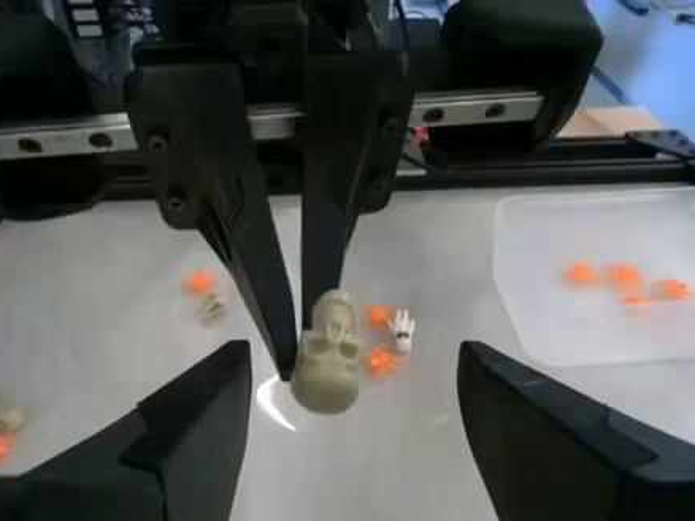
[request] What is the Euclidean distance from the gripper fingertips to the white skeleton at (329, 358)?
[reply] about 1.0 cm
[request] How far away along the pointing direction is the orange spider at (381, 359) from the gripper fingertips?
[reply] about 23.5 cm
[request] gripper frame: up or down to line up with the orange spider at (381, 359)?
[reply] down
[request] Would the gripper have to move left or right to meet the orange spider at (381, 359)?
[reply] right
